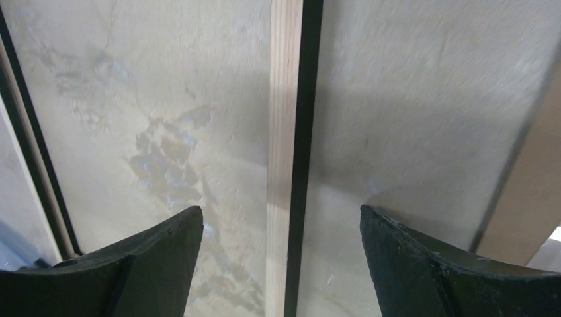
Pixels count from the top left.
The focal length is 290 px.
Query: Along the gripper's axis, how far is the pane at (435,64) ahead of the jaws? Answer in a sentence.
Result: Along where the gripper points, the separation between its tips and the pane at (435,64) is 2.3 centimetres.
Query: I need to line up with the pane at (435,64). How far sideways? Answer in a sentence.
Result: The left/right displacement of the pane at (435,64) relative to the tool tip is 6.2 centimetres to the right.
